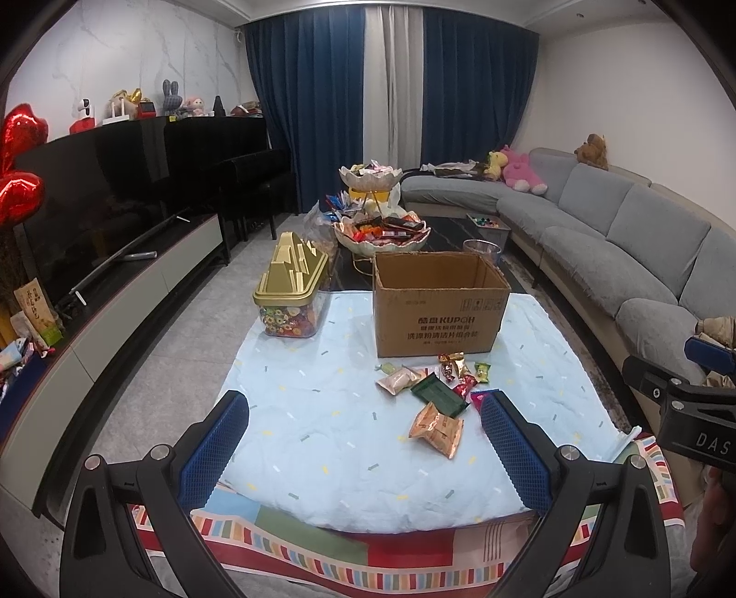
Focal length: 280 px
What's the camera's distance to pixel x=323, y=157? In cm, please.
Approximately 244.9 cm
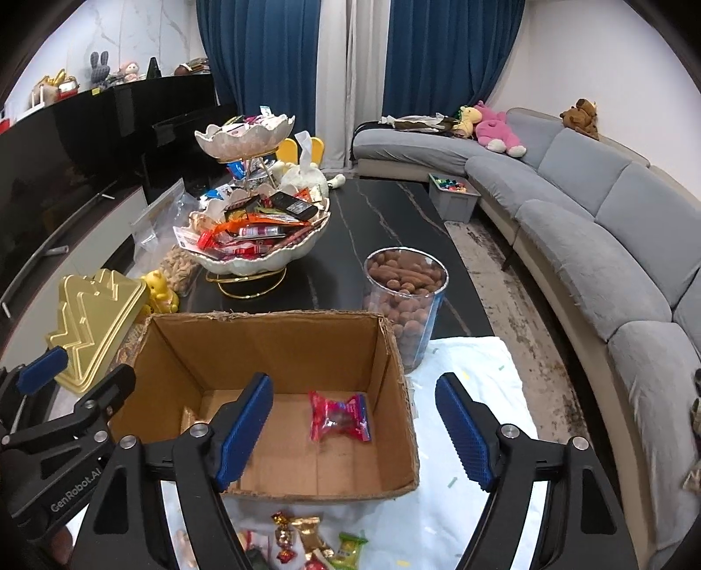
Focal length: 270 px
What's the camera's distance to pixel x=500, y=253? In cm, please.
Approximately 131.7 cm
